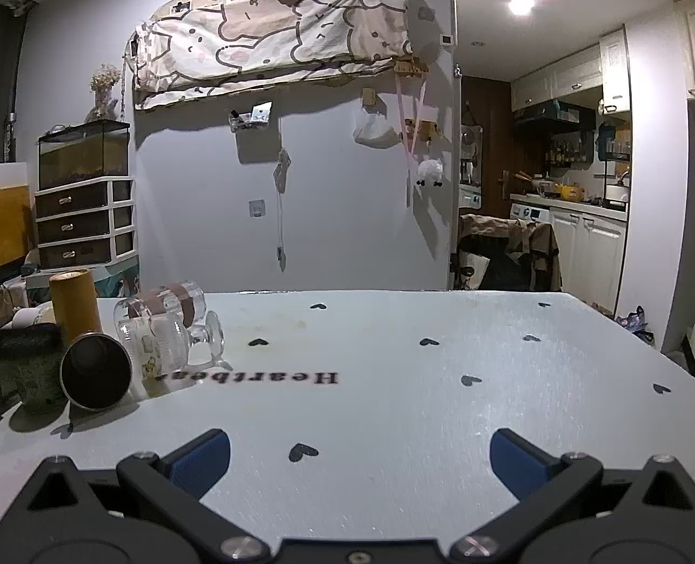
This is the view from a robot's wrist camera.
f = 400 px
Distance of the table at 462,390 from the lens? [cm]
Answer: 40.0 centimeters
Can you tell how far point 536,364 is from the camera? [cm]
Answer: 45.4 centimeters
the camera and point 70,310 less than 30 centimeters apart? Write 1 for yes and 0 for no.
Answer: 0
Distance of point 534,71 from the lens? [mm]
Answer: 2584 millimeters
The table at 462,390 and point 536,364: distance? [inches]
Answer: 5.0 inches
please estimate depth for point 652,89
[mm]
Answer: 1310 millimeters
